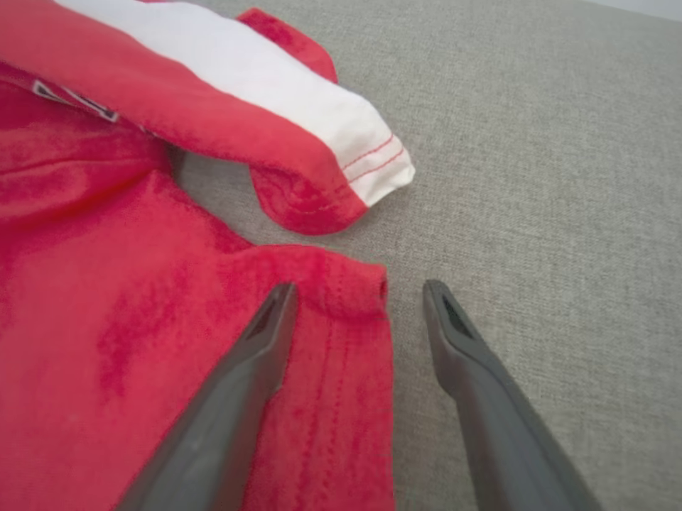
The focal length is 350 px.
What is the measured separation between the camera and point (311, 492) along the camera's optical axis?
3.47 inches

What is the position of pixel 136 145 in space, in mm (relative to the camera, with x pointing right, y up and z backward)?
(-76, 41, -139)

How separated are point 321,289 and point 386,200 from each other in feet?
0.164

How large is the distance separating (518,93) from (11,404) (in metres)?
0.235

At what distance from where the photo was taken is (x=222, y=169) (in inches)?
6.06

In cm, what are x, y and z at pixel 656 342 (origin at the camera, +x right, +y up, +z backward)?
(10.6, -2.9, -10.4)

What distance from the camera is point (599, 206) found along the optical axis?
133 millimetres

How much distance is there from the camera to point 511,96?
0.170 m

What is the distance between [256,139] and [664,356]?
5.82 inches

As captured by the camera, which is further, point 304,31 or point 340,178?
point 304,31

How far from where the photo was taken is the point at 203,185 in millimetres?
150

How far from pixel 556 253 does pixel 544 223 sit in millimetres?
13

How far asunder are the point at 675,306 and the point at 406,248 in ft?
0.323

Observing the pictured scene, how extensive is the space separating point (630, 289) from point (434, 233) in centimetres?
7.3

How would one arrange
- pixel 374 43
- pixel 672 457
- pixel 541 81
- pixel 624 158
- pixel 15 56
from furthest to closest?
pixel 374 43 > pixel 541 81 > pixel 624 158 > pixel 15 56 > pixel 672 457

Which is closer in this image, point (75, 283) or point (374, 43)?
point (75, 283)

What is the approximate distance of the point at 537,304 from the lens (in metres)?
0.114

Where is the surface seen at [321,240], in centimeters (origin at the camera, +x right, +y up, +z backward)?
(-0.7, 0.5, -13.2)

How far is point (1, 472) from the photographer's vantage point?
0.094m

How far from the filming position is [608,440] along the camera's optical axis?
9.2cm

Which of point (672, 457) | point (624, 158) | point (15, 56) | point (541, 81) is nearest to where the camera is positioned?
point (672, 457)

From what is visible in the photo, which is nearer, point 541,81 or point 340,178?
point 340,178

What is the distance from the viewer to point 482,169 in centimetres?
14.5
